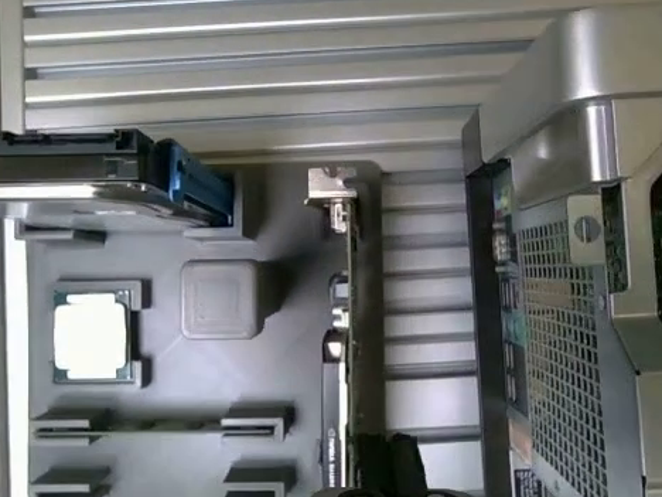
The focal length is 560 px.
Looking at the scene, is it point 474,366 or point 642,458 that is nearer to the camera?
point 642,458

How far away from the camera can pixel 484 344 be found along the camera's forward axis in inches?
12.84

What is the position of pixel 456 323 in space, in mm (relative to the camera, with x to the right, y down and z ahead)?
(77, 46, 343)

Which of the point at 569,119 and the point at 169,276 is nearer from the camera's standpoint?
the point at 569,119

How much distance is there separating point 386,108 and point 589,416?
216 mm

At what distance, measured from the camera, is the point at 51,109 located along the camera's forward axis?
14.15 inches

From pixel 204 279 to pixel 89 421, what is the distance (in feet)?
0.57

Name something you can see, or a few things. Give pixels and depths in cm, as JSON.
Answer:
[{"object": "processor chip", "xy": [95, 329], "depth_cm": 33.0}]

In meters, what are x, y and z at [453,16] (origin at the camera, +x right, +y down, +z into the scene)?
(0.078, -0.148, 0.351)

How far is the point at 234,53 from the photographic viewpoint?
1.166 feet

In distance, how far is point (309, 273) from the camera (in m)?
0.34

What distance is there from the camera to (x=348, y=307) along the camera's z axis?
0.26 meters

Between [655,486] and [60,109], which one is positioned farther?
[60,109]

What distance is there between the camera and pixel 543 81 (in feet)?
0.65

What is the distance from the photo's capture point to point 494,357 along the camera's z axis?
32.5 centimetres

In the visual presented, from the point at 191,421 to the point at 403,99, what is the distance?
237mm

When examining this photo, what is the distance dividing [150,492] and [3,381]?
0.386 feet

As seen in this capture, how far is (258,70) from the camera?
1.163 ft
